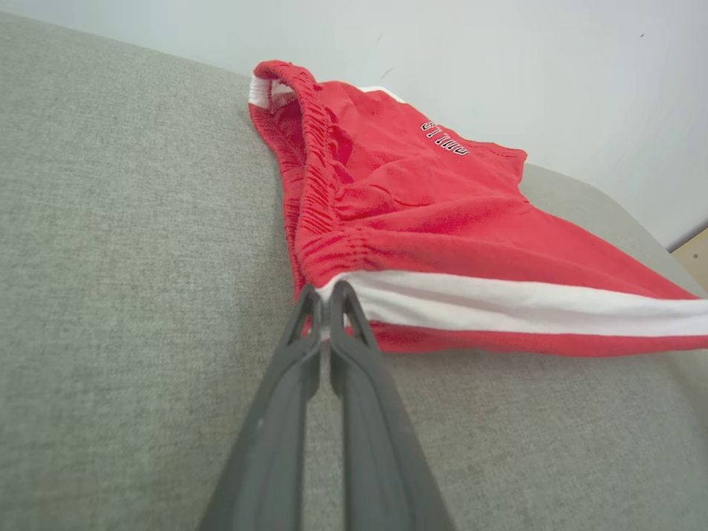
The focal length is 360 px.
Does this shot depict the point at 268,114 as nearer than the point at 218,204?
No

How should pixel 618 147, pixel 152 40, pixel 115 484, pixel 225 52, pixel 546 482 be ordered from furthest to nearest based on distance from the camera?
pixel 618 147 > pixel 225 52 > pixel 152 40 > pixel 546 482 > pixel 115 484

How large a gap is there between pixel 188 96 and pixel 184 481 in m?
0.204

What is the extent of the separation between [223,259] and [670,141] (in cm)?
103.6

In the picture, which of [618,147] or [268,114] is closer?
[268,114]

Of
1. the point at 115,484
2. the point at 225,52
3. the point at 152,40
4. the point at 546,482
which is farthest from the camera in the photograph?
the point at 225,52

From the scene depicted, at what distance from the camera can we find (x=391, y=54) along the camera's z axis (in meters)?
0.471

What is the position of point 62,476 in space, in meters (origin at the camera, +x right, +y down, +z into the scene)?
(-0.070, 0.051, 0.078)

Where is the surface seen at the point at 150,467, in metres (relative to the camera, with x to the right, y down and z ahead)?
(-0.053, 0.053, 0.088)

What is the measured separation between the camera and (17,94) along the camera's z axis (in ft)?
0.473

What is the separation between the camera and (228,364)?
11.3 cm

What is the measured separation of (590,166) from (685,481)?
0.760 m

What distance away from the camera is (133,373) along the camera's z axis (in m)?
0.098

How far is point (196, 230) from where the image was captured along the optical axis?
13.8 cm

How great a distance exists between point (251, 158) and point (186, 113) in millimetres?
48

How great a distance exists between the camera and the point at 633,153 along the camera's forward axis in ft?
2.640

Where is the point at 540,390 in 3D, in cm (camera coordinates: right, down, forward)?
(8.5, 5.8, 17.4)

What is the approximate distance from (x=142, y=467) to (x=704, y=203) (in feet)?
4.930

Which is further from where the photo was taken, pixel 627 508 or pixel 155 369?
pixel 627 508

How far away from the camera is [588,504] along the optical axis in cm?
15.1

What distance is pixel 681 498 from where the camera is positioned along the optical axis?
0.183 metres

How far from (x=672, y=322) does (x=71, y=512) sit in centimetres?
26.9

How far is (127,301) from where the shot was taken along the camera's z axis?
4.28 inches
